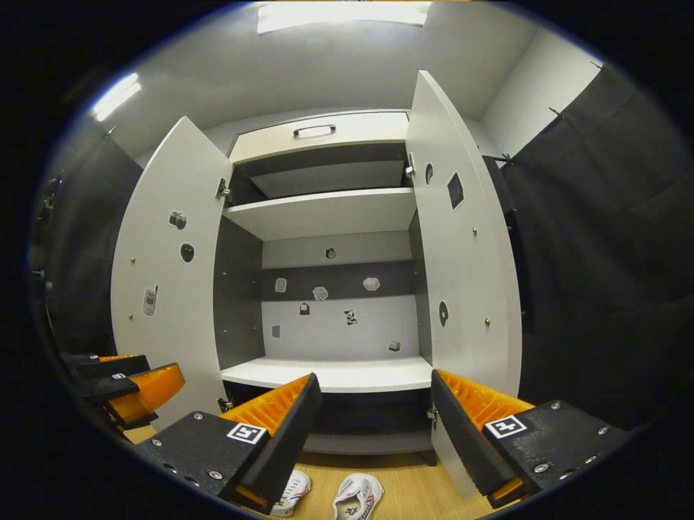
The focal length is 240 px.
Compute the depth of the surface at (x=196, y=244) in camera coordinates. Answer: I'd say 16.6in.
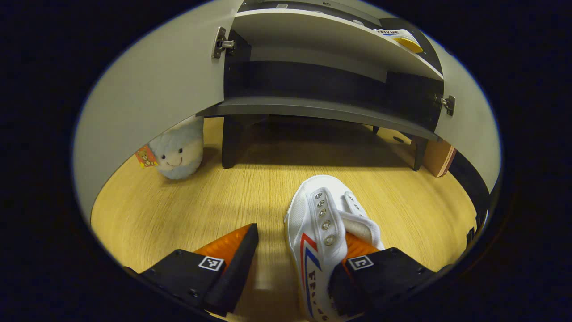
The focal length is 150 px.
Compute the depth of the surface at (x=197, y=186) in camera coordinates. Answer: I'd say 7.6in.
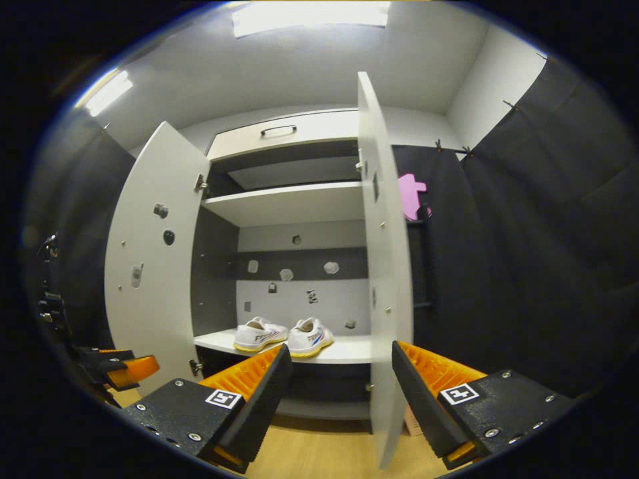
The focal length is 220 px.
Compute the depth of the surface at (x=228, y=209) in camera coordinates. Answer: I'd say 25.1in.
